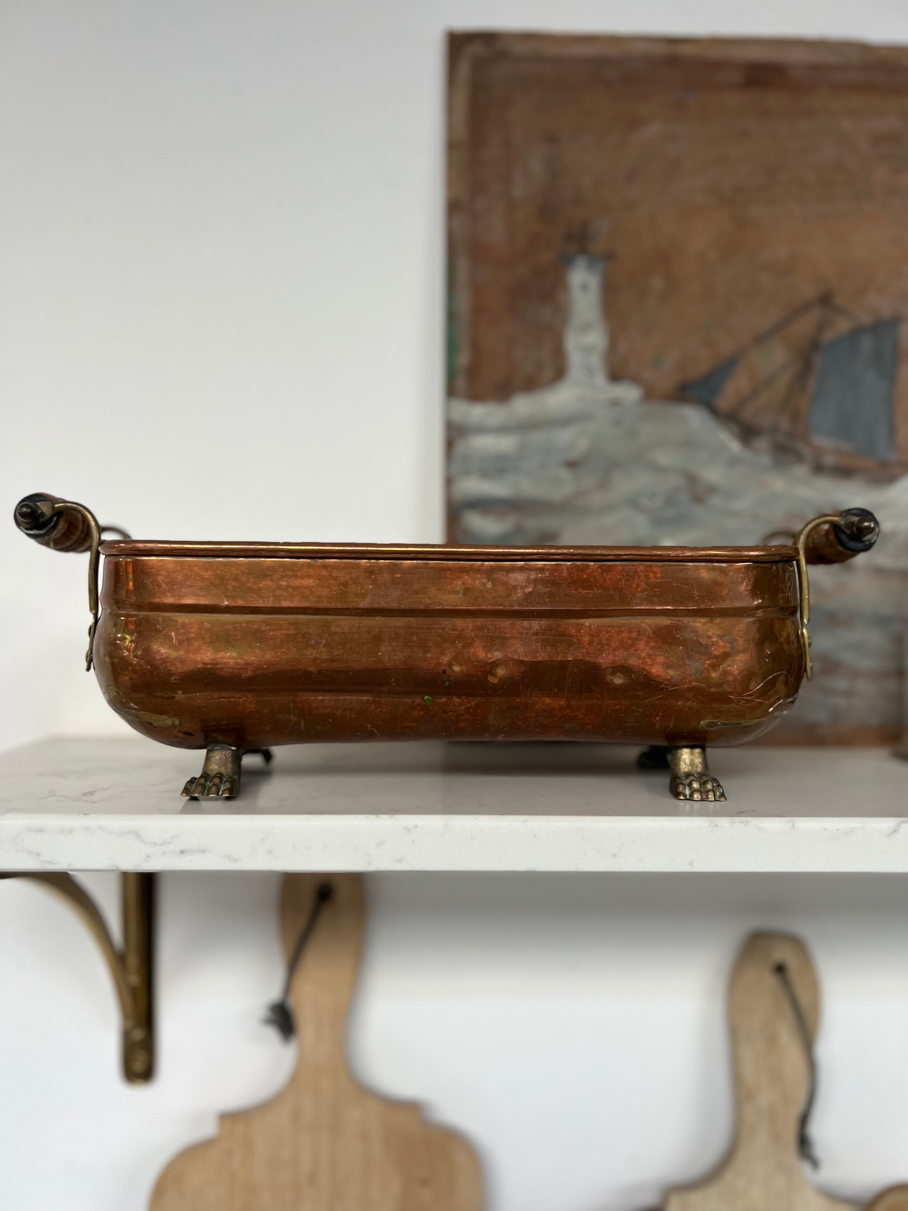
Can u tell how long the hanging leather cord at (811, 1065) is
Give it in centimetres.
11.3

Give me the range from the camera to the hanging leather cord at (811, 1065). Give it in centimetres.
66.1

